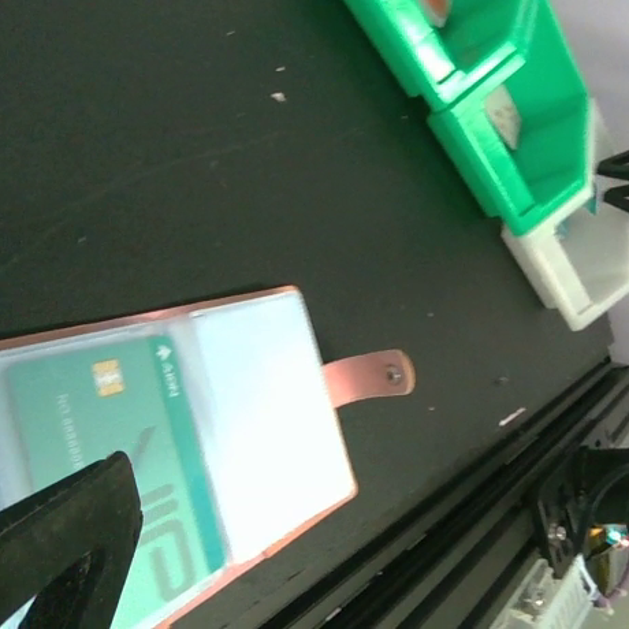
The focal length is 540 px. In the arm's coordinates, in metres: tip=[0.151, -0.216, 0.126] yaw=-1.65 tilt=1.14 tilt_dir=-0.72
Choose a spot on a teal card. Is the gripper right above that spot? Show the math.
Teal card: pixel (74, 413)
Spot straight below the gripper: (81, 496)
Offset right in the image ≈ -0.013 m
Offset up in the image ≈ 0.023 m
Image right, in the arm's axes = (cos(yaw), sin(yaw)) = (cos(-1.65), sin(-1.65)) = (-0.079, -0.997)
Image up, in the arm's axes = (-sin(yaw), cos(yaw)) = (0.997, -0.079)
Move = offset right × image right + offset up × image up = -0.013 × (-0.079, -0.997) + 0.023 × (0.997, -0.079) = (0.024, 0.011) m
Target = tip + move = (0.151, -0.216) + (0.024, 0.011) = (0.175, -0.205) m
Distance to move = √(0.024² + 0.011²) = 0.026 m
Lined up (within 0.02 m)? 0.026 ≥ 0.02, so no
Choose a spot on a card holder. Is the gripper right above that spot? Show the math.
Card holder: pixel (272, 410)
Spot straight below the gripper: (81, 496)
Offset right in the image ≈ 0.063 m
Offset up in the image ≈ 0.034 m
Image right, in the arm's axes = (cos(yaw), sin(yaw)) = (cos(-1.65), sin(-1.65)) = (-0.079, -0.997)
Image up, in the arm's axes = (-sin(yaw), cos(yaw)) = (0.997, -0.079)
Move = offset right × image right + offset up × image up = 0.063 × (-0.079, -0.997) + 0.034 × (0.997, -0.079) = (0.029, -0.065) m
Target = tip + move = (0.151, -0.216) + (0.029, -0.065) = (0.180, -0.281) m
Distance to move = √(0.029² + (-0.065)²) = 0.071 m
Lined up (within 0.02 m)? 0.071 ≥ 0.02, so no
